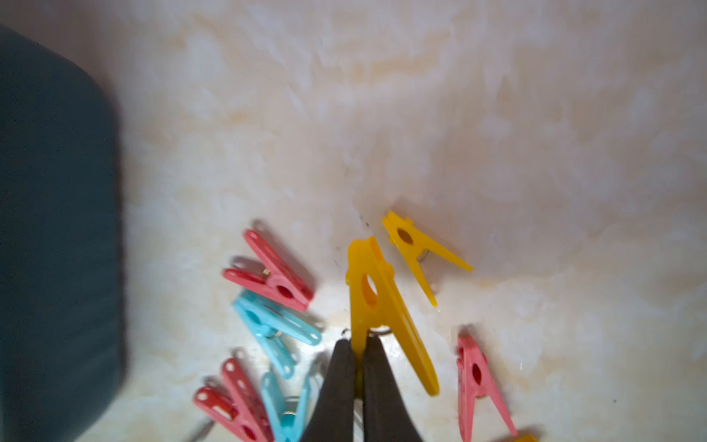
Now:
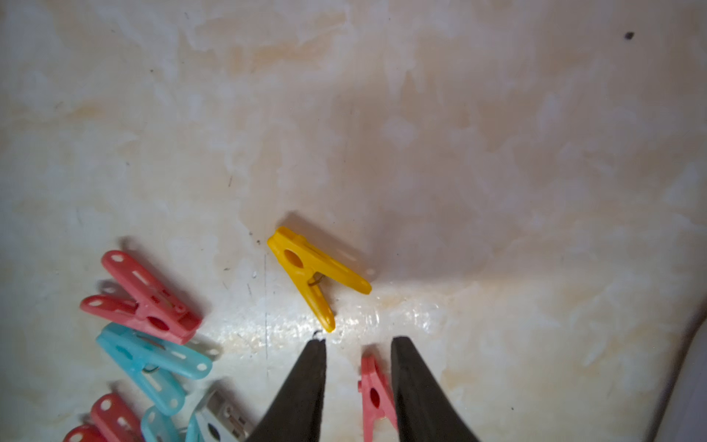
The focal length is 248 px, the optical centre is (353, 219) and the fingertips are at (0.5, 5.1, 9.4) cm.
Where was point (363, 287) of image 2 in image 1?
[467, 266]
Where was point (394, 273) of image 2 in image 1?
[490, 255]
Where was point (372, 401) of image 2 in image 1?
[474, 377]
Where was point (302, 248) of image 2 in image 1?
[412, 227]
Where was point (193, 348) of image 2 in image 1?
[304, 320]
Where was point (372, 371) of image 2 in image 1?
[473, 347]
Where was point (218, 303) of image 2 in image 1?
[329, 279]
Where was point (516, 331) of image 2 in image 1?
[616, 318]
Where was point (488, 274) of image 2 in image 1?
[584, 259]
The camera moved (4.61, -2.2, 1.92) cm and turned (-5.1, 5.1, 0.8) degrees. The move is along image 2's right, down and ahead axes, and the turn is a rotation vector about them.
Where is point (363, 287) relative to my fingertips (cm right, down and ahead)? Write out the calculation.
Match in image 1: (467, 266)
Lens distortion: small
Without the rotation = (467, 266) rotated by (5.1, -5.1, -0.8) degrees = (441, 241)
Shift in x = 441 − 363 = 78 px
Pixels from centre = 441 − 353 = 88 px
Depth = (focal length × move right − pixels from centre × move ahead) / shift = (248 × 4.61 − 88 × 1.92) / 78 = (1143.28 − 168.96) / 78 = 974.32 / 78 = 12.5 cm
Right of the camera ≈ 0.5 cm
Down from the camera ≈ 3.2 cm
Offset = (right, down, depth) − fingertips = (0.5, 3.2, 12.5) − (0.5, 5.1, 9.4) = (0.0, -1.9, 3.1) cm
Between the fingers? no
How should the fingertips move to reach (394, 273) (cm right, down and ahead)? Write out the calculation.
Match in image 1: (490, 255)
Lens distortion: small
Without the rotation = (490, 255) rotated by (5.1, -5.1, -0.8) degrees = (462, 230)
Shift in x = 462 − 394 = 68 px
Pixels from centre = 462 − 353 = 109 px
Depth = (focal length × move right − pixels from centre × move ahead) / shift = (248 × 4.61 − 109 × 1.92) / 68 = (1143.28 − 209.28) / 68 = 934 / 68 = 13.7 cm
Right of the camera ≈ 2.3 cm
Down from the camera ≈ 2.8 cm
Offset = (right, down, depth) − fingertips = (2.3, 2.8, 13.7) − (0.5, 5.1, 9.4) = (1.8, -2.3, 4.3) cm
Between the fingers? no
